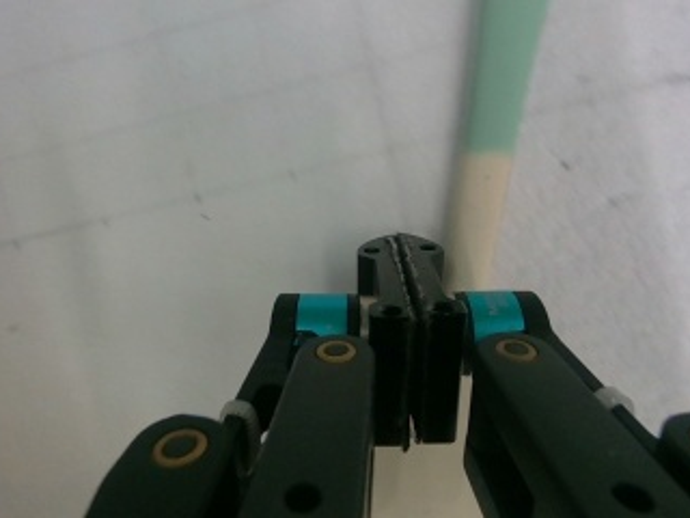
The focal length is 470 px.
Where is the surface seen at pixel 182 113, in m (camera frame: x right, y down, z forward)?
(-0.039, -0.035, 0.113)

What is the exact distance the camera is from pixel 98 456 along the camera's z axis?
120mm

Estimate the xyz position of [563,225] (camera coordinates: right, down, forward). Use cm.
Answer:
(5.2, -0.8, 11.0)

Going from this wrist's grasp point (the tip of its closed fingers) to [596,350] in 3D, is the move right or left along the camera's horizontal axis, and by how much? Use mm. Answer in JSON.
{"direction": "right", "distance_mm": 51}

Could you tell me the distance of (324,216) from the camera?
113 mm

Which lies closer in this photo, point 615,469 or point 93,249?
point 615,469

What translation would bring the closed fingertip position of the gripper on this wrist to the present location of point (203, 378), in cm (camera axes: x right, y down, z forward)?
(-4.5, 2.4, 0.5)

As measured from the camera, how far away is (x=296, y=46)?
110mm

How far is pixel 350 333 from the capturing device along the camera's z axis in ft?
0.245

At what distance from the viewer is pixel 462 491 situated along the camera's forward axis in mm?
115

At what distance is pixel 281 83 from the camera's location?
0.111m

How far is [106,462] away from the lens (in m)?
0.120

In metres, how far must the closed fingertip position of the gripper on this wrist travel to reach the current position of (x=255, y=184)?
0.039

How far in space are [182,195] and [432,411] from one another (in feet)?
0.254

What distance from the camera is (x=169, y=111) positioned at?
0.370 ft

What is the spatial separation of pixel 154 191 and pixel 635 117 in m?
0.115

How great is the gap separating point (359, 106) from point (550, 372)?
7.4cm

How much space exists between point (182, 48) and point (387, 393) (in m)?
0.093

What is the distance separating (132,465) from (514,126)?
101 mm

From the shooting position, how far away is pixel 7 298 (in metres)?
0.118

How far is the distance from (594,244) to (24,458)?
153 millimetres

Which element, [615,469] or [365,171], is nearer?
[615,469]

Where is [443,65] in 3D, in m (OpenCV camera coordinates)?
(0.023, -0.045, 0.109)

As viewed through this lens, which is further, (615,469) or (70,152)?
(70,152)

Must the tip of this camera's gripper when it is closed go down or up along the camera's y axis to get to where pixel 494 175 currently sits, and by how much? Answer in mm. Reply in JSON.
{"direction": "up", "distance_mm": 26}
